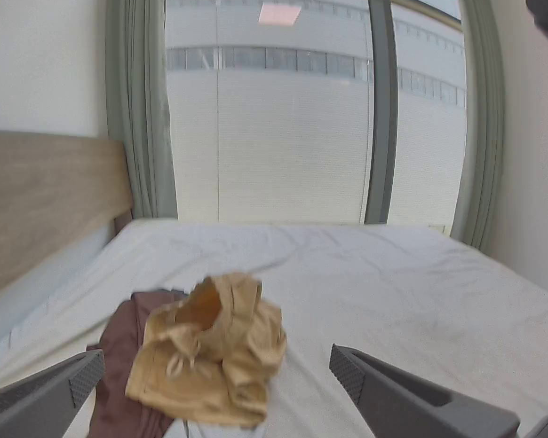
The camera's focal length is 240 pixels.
The distance between the lens and the spot at (191, 20) is 124 cm.
Out of the spot at (164, 335) and the spot at (88, 114), closest to the camera is the spot at (164, 335).
Of the spot at (284, 226) and the spot at (276, 311), the one nearer the lens is the spot at (276, 311).
The z-distance from the camera to the spot at (329, 162) is 164 cm.
Measured from the camera, the spot at (296, 284) is 78 cm away.
A string stretched from the spot at (329, 162) to the spot at (164, 335) would measure 152 cm.
